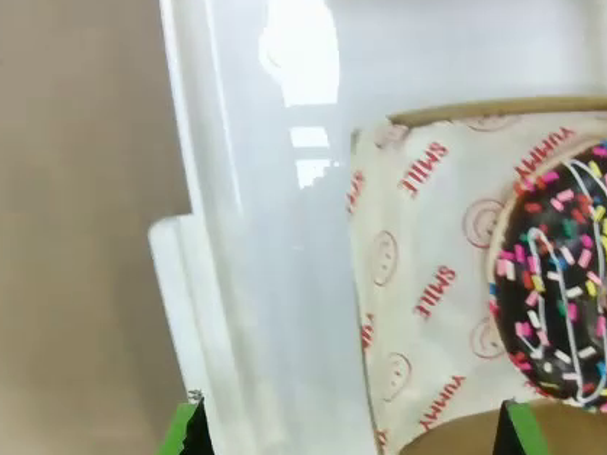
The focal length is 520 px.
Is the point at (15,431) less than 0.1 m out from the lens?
No
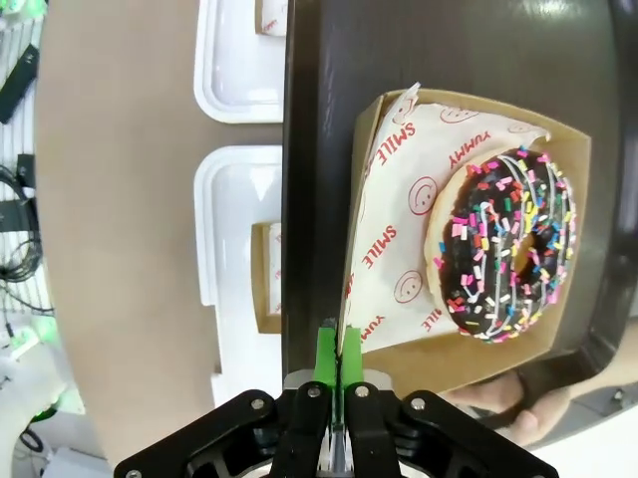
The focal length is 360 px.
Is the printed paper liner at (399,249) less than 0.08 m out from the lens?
No
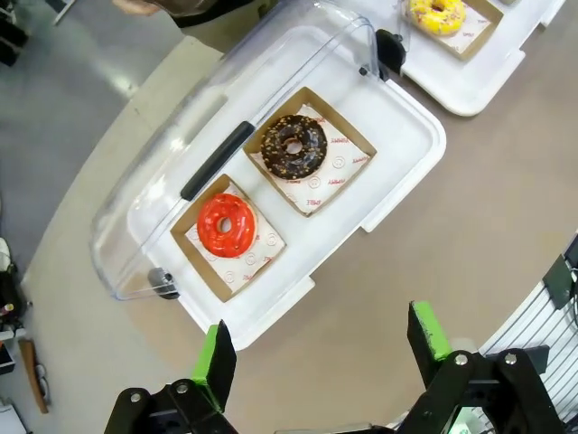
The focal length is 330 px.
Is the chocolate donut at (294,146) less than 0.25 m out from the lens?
No
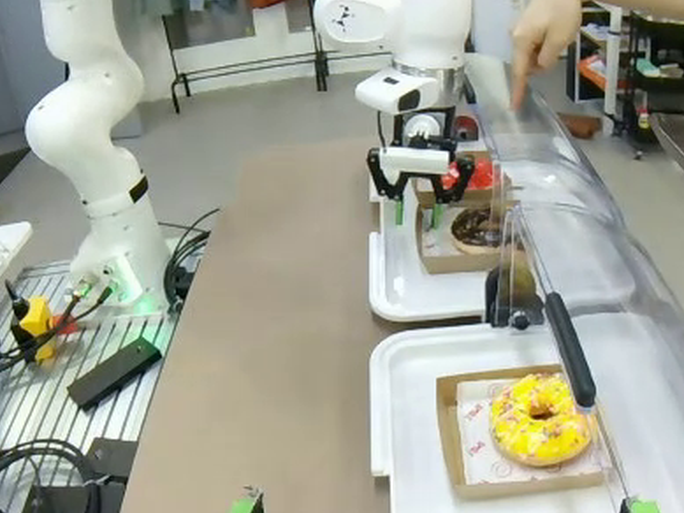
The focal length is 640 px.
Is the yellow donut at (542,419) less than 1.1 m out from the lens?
Yes
